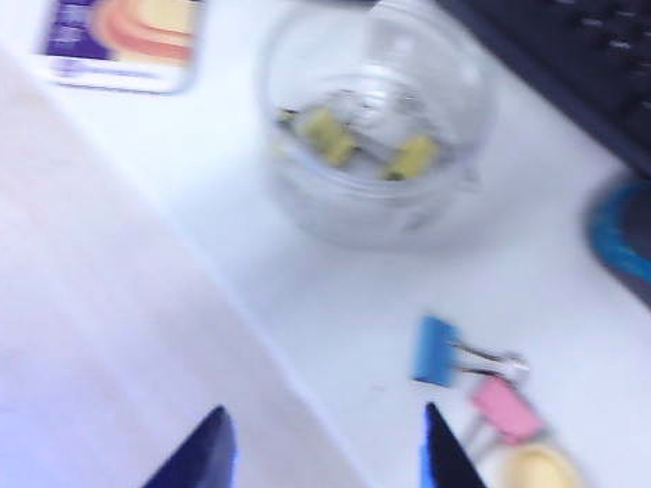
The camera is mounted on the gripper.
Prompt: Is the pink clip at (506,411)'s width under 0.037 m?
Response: Yep.

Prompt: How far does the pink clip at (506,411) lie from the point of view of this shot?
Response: About 0.262 m from the camera.

